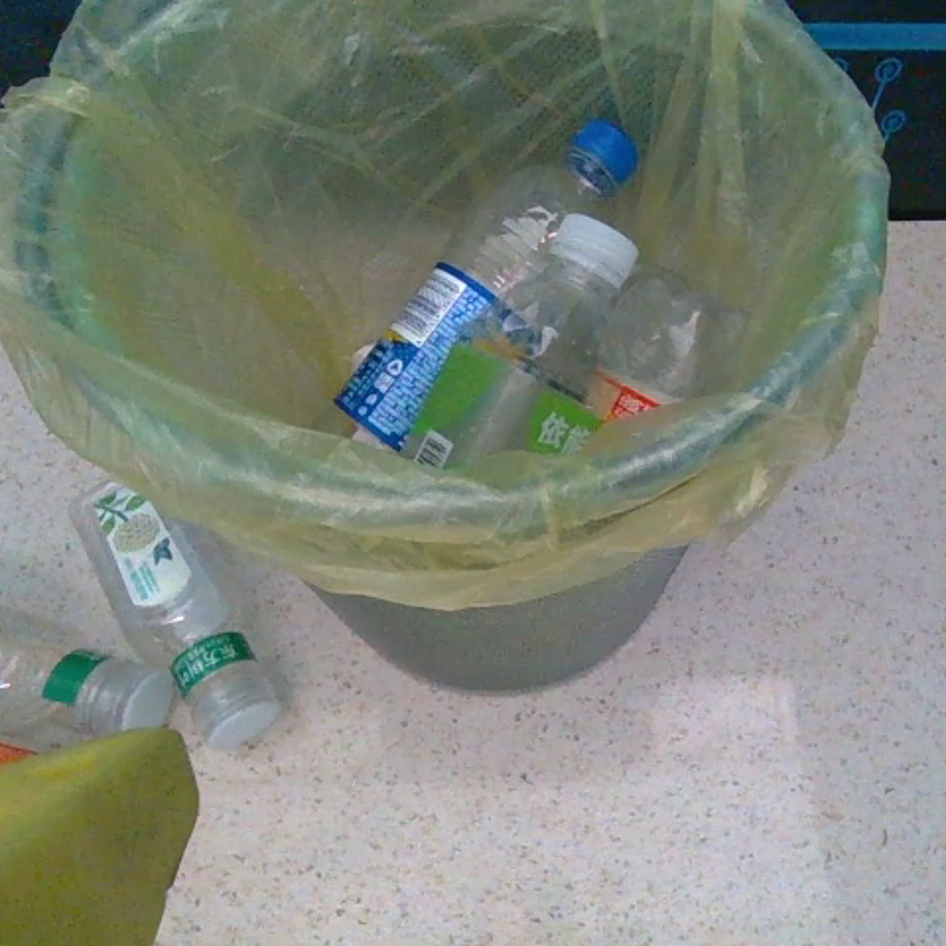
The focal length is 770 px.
Query: In this photo, which edge of the white-capped bottle at (160,570) faces toward the white cap at (586,241): right or left? Format: JSON
Result: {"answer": "right"}
Query: If the white-capped bottle at (160,570) were moved to the other side of the white cap at (586,241), which way would it travel in the picture, left or right? Format: JSON
Result: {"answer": "right"}
